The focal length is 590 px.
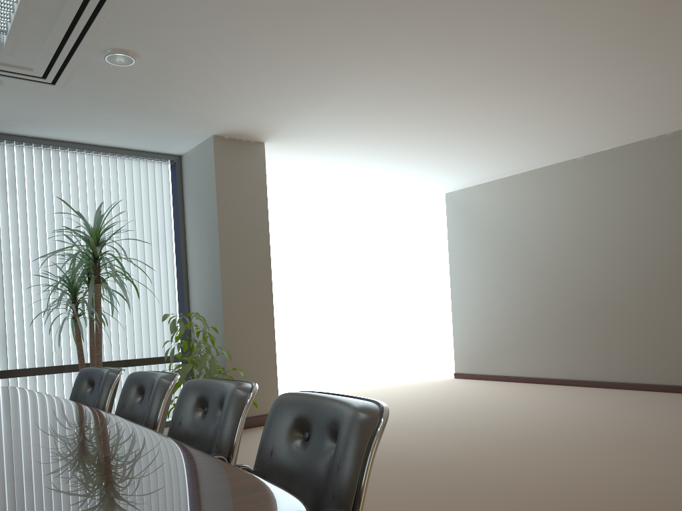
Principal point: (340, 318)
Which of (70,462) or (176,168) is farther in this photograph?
(176,168)

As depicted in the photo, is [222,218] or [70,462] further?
[222,218]

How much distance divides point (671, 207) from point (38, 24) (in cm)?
659

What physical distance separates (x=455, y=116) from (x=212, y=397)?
437 cm

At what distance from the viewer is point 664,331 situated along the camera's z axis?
698 centimetres

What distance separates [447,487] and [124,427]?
2.24m

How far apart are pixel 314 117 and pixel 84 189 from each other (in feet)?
8.32

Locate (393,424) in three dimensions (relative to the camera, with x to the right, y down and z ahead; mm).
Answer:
(525, 1074, 5892)

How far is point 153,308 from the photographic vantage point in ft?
21.4

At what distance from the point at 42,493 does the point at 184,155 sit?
582cm

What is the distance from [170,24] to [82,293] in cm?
325

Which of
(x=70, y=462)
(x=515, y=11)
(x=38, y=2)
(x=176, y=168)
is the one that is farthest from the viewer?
(x=176, y=168)

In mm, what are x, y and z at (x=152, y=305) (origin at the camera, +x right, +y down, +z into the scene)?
(-2090, -135, 6524)

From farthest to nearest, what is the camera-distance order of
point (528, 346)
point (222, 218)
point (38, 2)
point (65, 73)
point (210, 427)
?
point (528, 346)
point (222, 218)
point (65, 73)
point (38, 2)
point (210, 427)

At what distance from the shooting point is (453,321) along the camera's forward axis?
9613 mm

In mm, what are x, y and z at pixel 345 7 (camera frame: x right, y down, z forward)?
(31, -1941, 3670)

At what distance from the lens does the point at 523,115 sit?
5926 mm

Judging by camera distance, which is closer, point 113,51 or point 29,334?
point 113,51

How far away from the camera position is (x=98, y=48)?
4.02 meters

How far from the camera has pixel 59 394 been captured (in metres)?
5.94

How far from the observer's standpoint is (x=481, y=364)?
9195mm

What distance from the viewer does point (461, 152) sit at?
7.20 m

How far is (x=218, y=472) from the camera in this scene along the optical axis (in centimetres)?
142
